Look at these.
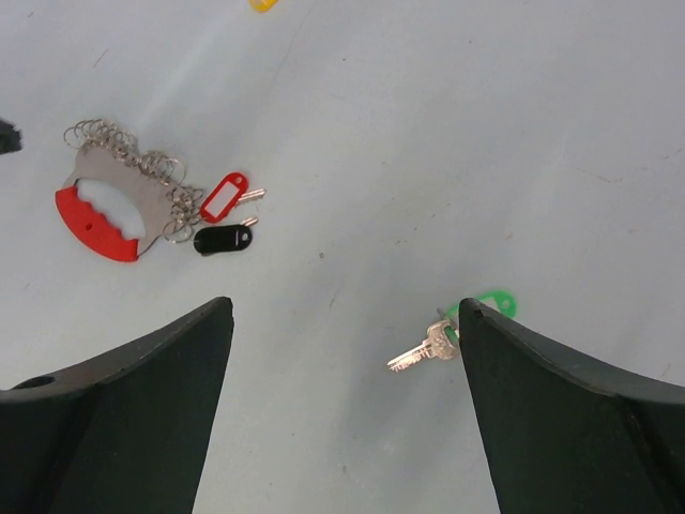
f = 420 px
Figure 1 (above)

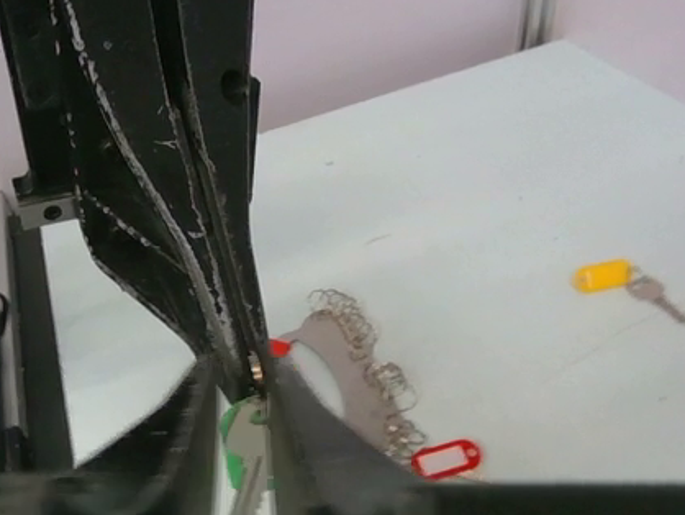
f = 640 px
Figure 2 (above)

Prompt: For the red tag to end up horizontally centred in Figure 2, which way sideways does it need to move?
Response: left

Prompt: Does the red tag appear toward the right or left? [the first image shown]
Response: left

